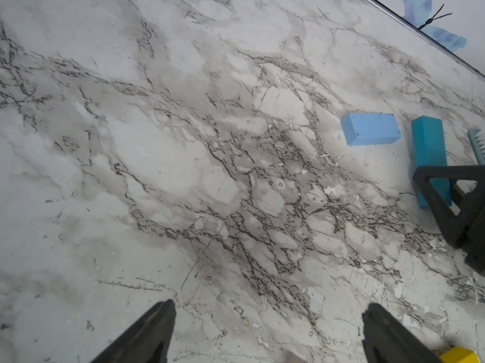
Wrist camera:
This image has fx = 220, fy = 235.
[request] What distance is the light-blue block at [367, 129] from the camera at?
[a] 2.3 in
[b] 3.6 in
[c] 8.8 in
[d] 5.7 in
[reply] c
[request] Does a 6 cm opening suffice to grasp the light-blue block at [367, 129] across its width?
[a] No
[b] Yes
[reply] b
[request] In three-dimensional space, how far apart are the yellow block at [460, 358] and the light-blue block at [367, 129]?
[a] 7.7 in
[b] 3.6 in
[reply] a
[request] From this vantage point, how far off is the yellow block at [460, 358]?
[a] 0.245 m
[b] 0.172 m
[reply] b
